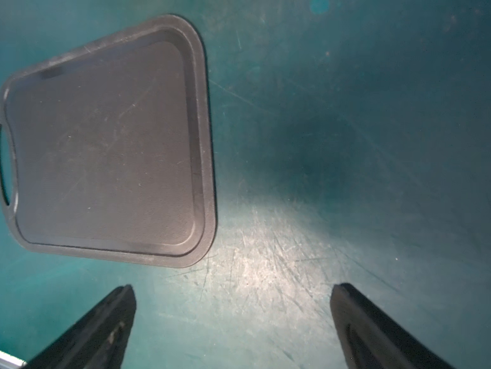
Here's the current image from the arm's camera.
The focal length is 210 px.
<question>Point to the cutting board, then give the depth in inches. Answer in JSON.</question>
<answer>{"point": [105, 142], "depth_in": 8.6}</answer>
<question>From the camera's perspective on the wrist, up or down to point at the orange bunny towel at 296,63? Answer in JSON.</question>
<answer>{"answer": null}</answer>
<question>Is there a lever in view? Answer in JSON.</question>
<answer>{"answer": false}</answer>
